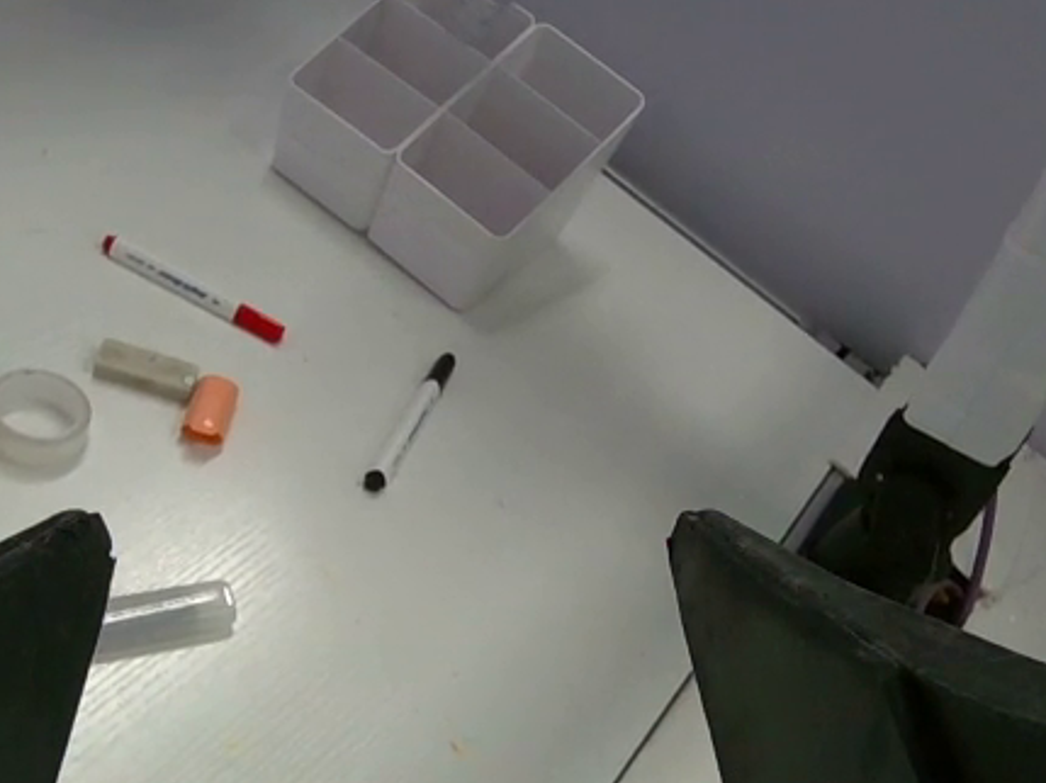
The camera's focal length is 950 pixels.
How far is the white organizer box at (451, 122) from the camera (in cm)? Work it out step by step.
Physical size ≈ 19.2 cm
Endpoints: (368, 229), (531, 20)
Apparent size = √((531 − 368)² + (229 − 20)²) = 265 px
Depth = focal length × physical size / apparent size = 950 × 19.2 / 265 = 68.8 cm
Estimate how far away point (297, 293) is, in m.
0.61
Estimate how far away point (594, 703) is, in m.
0.50
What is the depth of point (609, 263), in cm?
75.2
